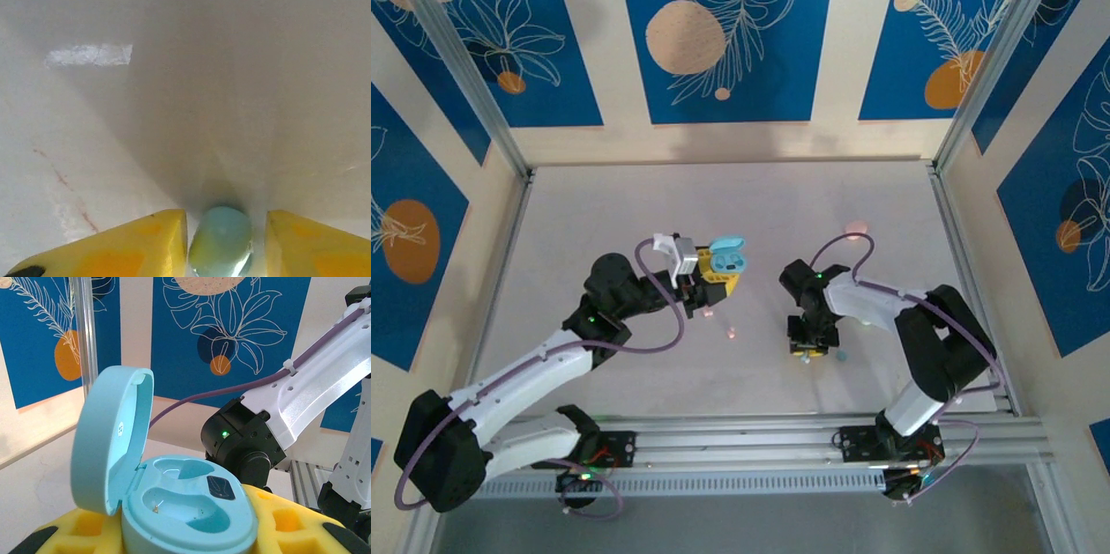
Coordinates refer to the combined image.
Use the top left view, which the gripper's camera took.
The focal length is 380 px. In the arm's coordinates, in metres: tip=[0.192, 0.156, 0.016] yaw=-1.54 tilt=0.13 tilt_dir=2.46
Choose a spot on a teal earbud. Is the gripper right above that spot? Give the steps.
Teal earbud: pixel (221, 244)
Going straight down, the gripper lands at: (226, 227)
Gap right in the picture ≈ -0.001 m
Gap up in the picture ≈ 0.001 m
Picture right, in the arm's axes = (cos(yaw), sin(yaw)) = (cos(-1.54), sin(-1.54)) = (0.031, -1.000)
Picture up, in the arm's axes = (-sin(yaw), cos(yaw)) = (1.000, 0.031)
Move = gap right · picture right + gap up · picture up = -0.001 · (0.031, -1.000) + 0.001 · (1.000, 0.031) = (0.001, 0.001) m
Target = tip + move = (0.192, 0.156) + (0.001, 0.001) = (0.193, 0.157) m
Distance to move = √(0.001² + 0.001²) = 0.001 m
Lined up (within 0.02 m)? 0.001 < 0.02, so yes
